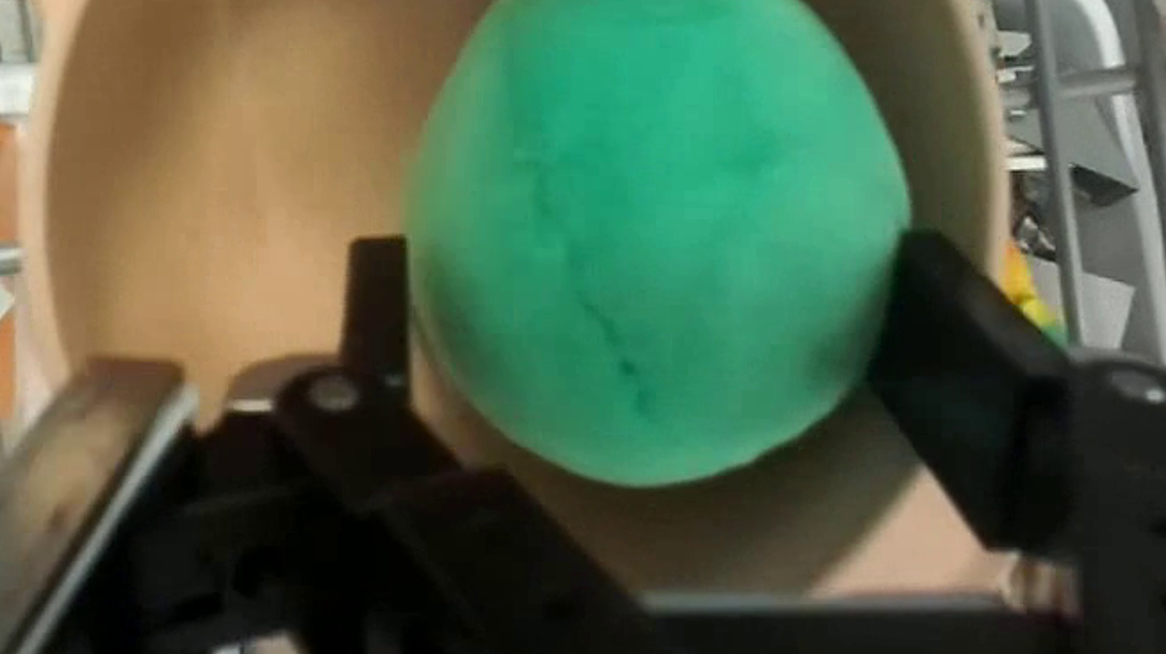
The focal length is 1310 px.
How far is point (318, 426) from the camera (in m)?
0.12
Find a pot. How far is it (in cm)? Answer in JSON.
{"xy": [232, 18], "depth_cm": 19.1}
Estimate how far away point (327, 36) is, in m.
0.20
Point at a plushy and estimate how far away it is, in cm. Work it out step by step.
Location: (660, 159)
Opposite edges: (421, 142), (885, 285)
Apparent size = √((885 - 421)² + (285 - 142)²) = 486 px
True size ≈ 6.0 cm
Distance from the camera = focal length × true size / apparent size = 1310 × 6.0 / 486 = 16.2 cm
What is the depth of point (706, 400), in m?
0.15
